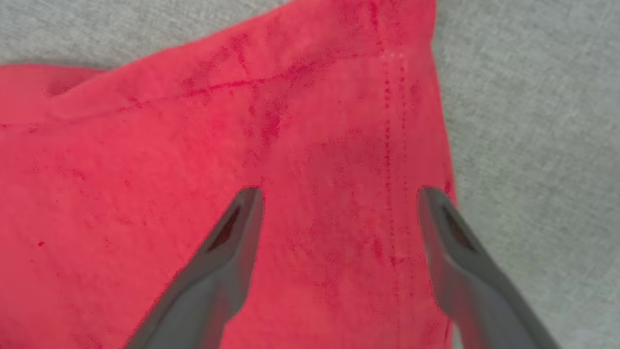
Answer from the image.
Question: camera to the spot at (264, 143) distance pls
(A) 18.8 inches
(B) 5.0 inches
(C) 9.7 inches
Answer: B

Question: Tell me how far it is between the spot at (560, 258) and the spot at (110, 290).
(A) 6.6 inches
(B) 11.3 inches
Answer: A

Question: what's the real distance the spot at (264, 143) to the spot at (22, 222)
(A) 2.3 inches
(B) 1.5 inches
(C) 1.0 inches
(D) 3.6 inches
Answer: D

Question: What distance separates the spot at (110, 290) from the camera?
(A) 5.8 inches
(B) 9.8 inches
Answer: A

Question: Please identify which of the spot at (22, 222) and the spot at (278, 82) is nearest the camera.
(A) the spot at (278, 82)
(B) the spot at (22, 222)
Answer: A

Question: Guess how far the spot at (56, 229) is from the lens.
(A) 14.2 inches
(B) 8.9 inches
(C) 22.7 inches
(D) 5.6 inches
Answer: D

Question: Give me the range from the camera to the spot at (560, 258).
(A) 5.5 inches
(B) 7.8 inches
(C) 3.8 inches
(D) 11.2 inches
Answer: A

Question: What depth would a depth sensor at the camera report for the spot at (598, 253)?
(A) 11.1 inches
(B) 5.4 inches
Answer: B

